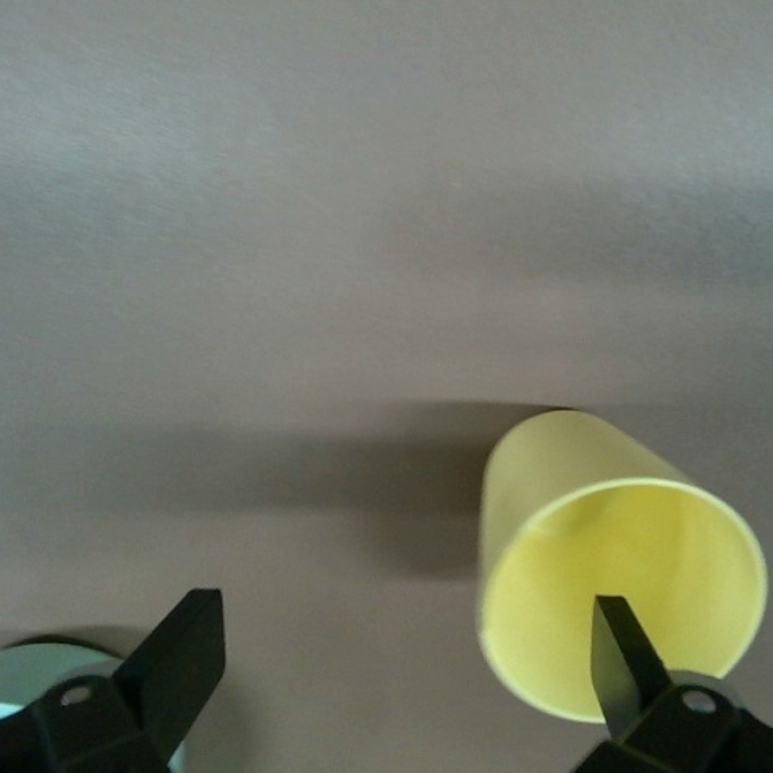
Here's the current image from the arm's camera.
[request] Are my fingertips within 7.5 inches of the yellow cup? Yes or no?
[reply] Yes.
